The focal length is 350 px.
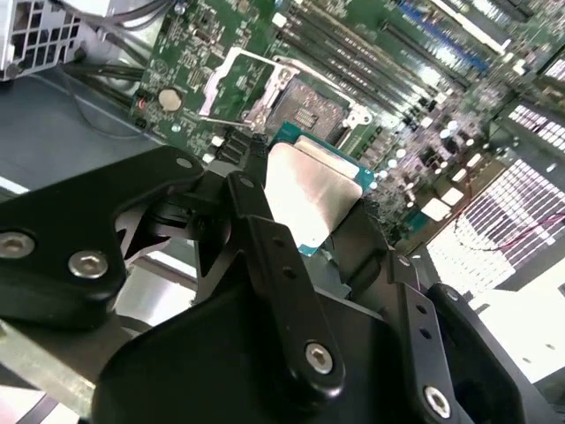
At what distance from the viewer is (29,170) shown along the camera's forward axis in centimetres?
21.7

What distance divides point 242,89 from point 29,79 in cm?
18.3

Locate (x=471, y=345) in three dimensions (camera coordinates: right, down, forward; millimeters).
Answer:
(51, 36, 93)

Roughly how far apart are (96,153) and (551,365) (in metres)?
0.656

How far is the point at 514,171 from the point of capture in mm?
289

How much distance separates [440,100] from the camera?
11.82 inches

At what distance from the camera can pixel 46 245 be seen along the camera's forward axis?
0.062 meters

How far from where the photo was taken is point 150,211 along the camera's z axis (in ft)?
0.323

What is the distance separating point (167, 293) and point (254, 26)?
30.1cm

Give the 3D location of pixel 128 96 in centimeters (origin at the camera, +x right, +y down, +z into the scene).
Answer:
(-14.8, -11.0, 33.8)

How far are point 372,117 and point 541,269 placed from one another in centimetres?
17.7

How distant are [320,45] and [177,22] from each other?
12.0cm

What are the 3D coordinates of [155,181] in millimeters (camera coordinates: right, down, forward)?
(-33, -8, 92)

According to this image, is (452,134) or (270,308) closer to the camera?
(270,308)

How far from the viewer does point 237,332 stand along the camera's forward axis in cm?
6.8

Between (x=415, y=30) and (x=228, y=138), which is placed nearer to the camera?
(x=415, y=30)

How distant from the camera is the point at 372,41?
0.283 meters

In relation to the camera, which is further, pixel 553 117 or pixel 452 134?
pixel 452 134

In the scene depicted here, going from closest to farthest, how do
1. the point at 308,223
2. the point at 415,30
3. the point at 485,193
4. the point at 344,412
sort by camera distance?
the point at 344,412
the point at 308,223
the point at 415,30
the point at 485,193

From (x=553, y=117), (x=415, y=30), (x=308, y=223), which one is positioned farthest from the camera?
(x=415, y=30)

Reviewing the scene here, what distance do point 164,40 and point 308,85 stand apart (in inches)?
5.02

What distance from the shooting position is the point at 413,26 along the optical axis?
0.905 ft

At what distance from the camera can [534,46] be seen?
0.913ft
